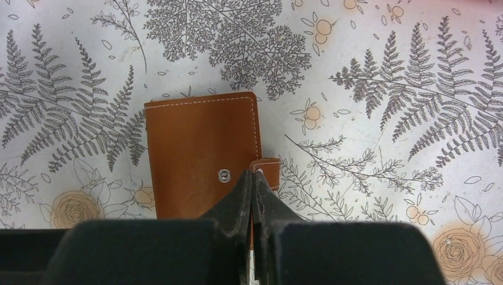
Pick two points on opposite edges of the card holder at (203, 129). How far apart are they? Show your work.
Actual size: about 7.7 cm
Edge pixels: (149, 162), (261, 149)
Size in pixels = sqrt((261 - 149)^2 + (162 - 149)^2) = 113 px
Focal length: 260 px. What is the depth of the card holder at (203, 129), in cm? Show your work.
Depth = focal length * actual size / size in pixels = 260 * 7.7 / 113 = 17.7 cm
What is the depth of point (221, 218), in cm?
8.0
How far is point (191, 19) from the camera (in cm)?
17.8
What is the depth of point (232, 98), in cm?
16.3
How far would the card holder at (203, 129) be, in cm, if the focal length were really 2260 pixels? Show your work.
Depth = focal length * actual size / size in pixels = 2260 * 7.7 / 113 = 154.0 cm
